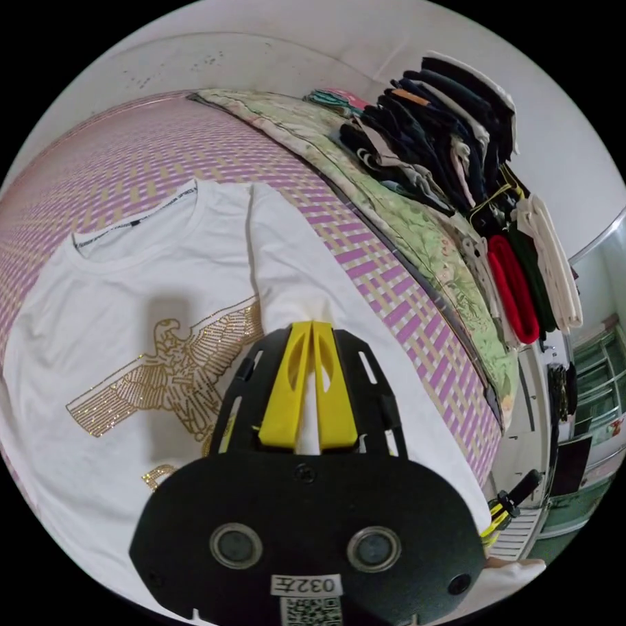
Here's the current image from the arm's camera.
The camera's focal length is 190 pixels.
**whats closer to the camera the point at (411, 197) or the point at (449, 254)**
the point at (449, 254)

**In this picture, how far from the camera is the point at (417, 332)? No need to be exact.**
approx. 11 inches

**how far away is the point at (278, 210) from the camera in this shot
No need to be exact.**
approx. 10 inches

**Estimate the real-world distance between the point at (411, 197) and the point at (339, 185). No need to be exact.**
approx. 9 inches

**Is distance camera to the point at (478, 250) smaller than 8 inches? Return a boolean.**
false

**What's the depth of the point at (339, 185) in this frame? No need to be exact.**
approx. 15 inches

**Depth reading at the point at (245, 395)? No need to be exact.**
approx. 3 inches

